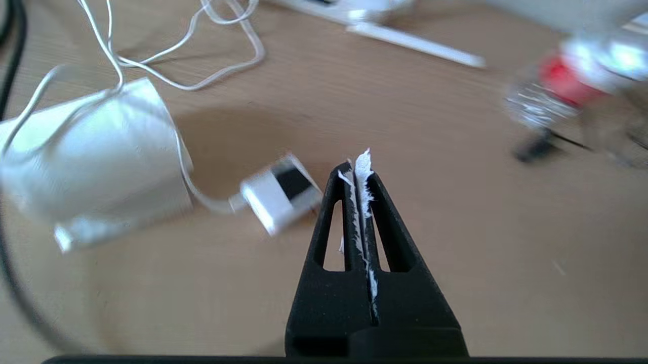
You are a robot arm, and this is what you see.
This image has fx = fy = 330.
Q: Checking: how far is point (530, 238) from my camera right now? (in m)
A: I'd estimate 0.391 m.
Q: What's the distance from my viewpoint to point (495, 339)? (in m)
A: Maybe 0.336 m.
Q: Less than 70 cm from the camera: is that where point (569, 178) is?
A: Yes
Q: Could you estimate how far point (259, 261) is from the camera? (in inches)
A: Roughly 11.8 in from the viewpoint.
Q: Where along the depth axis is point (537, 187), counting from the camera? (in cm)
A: I'd estimate 42.1 cm.
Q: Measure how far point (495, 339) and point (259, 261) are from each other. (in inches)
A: Roughly 10.0 in in a straight line.
